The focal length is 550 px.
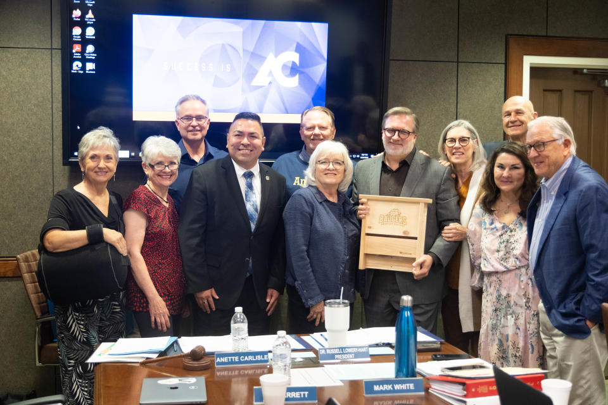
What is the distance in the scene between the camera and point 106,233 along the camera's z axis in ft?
9.60

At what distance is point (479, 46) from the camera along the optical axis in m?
4.52

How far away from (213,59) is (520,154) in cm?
223

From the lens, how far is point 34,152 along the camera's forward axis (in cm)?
396

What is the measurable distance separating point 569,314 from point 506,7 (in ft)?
9.62

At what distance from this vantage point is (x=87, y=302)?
9.63 ft

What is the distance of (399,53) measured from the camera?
4.44 metres

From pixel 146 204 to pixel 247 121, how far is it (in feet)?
2.53

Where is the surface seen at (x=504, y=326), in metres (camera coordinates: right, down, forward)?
(1.10, 0.68, 3.01)

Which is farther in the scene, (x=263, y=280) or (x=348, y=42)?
(x=348, y=42)

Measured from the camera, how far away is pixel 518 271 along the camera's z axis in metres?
3.00

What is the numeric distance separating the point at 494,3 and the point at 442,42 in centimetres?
56

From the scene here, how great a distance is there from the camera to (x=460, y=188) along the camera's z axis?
350cm

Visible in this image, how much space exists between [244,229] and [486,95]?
2517 millimetres

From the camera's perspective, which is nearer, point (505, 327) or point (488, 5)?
point (505, 327)

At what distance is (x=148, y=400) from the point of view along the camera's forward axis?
5.28 feet

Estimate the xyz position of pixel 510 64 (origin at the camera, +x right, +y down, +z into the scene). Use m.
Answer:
(1.71, -1.15, 4.53)

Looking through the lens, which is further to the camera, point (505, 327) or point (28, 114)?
point (28, 114)

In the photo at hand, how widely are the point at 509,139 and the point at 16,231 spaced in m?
3.82

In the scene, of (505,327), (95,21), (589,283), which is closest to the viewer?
(589,283)

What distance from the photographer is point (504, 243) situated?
304cm

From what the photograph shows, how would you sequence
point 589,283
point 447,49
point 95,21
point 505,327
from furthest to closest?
point 447,49 > point 95,21 > point 505,327 > point 589,283

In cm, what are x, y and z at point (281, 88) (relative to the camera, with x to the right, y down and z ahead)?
(-17, -85, 409)
